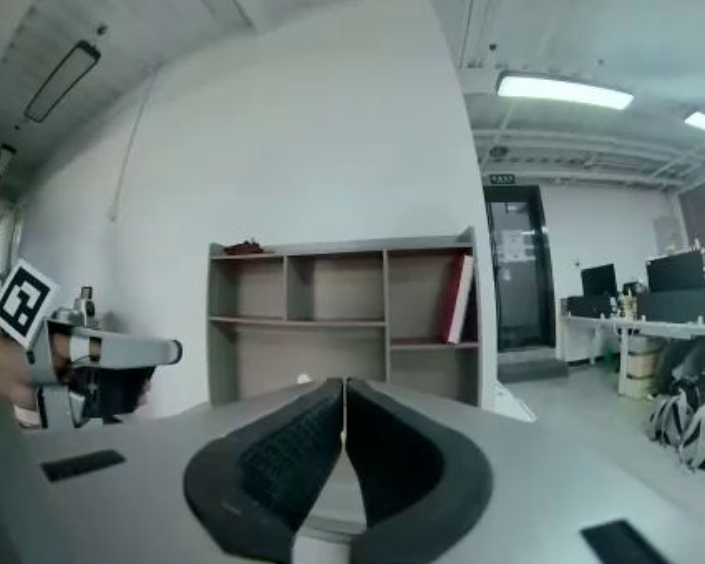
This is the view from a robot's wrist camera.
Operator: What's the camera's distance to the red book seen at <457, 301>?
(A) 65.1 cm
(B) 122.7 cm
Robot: A
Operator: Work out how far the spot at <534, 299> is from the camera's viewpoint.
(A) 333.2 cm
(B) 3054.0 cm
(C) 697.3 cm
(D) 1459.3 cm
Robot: A
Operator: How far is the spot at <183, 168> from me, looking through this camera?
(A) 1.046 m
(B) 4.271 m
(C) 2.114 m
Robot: A
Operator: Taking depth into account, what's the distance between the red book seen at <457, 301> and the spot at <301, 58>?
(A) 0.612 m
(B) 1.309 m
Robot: B
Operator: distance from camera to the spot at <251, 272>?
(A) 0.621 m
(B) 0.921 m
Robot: B
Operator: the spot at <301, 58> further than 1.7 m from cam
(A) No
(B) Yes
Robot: A
